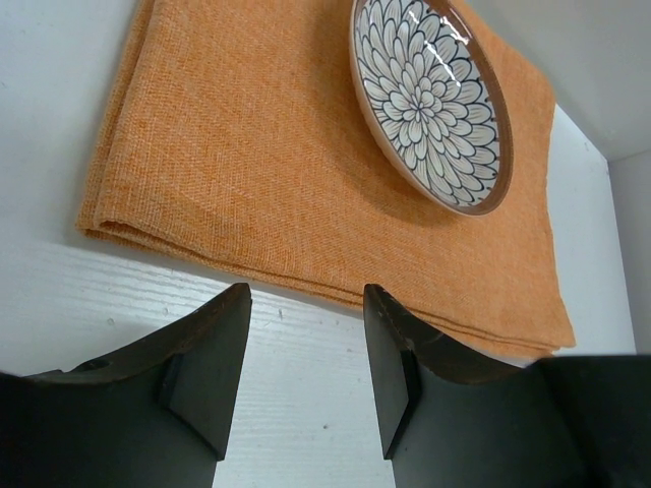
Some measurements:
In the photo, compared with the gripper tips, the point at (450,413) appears lower.
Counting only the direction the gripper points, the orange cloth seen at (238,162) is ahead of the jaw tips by 9.3 cm.
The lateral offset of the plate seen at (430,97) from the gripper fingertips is 9.9 cm right.
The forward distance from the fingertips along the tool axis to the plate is 24.8 cm.
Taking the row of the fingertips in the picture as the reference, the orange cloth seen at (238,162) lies above it.
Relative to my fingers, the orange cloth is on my left.
